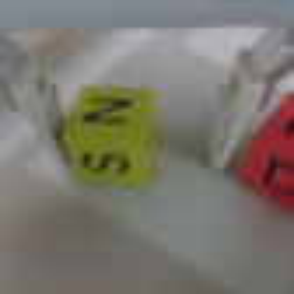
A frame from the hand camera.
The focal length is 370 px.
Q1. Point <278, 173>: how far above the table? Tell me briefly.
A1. Measured up from the table, point <278, 173> is at 0.021 m.

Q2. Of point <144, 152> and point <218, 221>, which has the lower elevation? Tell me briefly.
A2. Of point <144, 152> and point <218, 221>, point <218, 221> is lower.

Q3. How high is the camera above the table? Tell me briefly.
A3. The camera is 0.154 m above the table.

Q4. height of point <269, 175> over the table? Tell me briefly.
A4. Relative to the table, the height of point <269, 175> is 0.017 m.

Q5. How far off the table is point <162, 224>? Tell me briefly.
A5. Relative to the table, the height of point <162, 224> is 0.000 m.

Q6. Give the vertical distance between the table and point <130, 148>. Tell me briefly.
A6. Relative to the table, the height of point <130, 148> is 0.029 m.

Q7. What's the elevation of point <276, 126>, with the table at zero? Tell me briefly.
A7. Relative to the table, the height of point <276, 126> is 0.036 m.

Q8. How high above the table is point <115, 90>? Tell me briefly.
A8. Relative to the table, the height of point <115, 90> is 0.034 m.

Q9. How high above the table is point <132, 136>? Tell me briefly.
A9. Relative to the table, the height of point <132, 136> is 0.035 m.

